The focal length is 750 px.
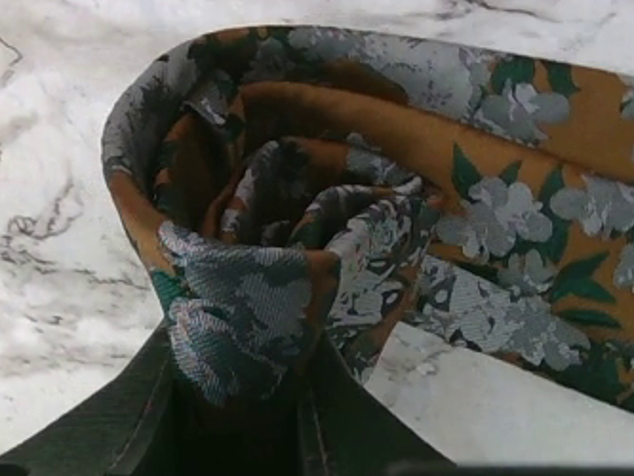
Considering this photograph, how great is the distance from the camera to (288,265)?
0.307ft

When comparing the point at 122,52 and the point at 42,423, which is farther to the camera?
the point at 42,423

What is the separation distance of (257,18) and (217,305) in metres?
0.097

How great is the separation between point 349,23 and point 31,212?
0.103 meters

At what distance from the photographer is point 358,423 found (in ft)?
0.296

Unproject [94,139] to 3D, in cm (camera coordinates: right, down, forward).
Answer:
(-5.8, -2.6, 19.3)

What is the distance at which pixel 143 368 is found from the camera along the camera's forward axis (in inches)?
4.41

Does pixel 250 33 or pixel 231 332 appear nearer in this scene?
pixel 231 332

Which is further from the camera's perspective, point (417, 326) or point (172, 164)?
point (417, 326)

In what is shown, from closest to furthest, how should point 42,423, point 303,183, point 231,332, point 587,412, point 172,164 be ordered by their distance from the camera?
point 231,332 < point 172,164 < point 303,183 < point 587,412 < point 42,423

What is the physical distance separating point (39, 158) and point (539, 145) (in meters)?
0.128

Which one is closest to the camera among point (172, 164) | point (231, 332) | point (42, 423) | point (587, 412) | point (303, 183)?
point (231, 332)

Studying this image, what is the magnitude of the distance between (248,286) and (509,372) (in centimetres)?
10.9

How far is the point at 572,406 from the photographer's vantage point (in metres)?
0.183

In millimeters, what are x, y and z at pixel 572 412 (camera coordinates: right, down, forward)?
(62, 42, 184)

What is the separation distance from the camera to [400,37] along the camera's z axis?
0.165 meters

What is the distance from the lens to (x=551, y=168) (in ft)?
0.526

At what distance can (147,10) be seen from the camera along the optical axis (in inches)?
7.01

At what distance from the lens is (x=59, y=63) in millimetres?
188

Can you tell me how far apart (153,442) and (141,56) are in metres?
0.122

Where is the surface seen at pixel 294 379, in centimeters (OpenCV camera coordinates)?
(-0.3, 1.9, 10.2)

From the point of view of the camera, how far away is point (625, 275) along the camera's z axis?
163 mm
